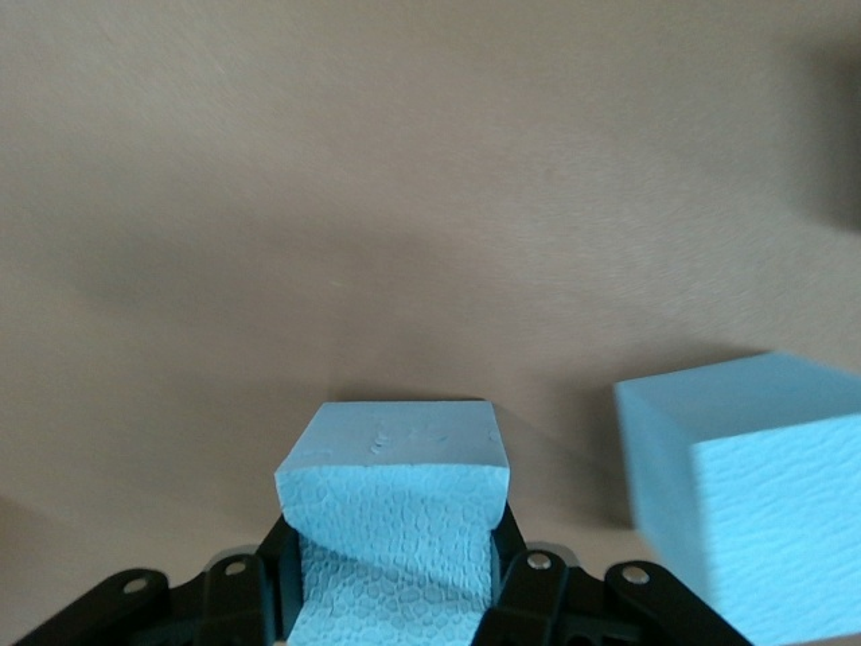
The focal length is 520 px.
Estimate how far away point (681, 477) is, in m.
0.144
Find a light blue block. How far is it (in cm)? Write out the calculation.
Pixel: (393, 487)
Opposite edges: (293, 525), (498, 522)
Size in the image = sqrt((498 - 293)^2 + (525 - 522)^2) = 205 px
Real size: about 5.0 cm
Distance = focal length * real size / size in the image = 520 * 5.0 / 205 = 12.7 cm
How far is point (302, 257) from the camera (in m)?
0.182
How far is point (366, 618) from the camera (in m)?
0.128
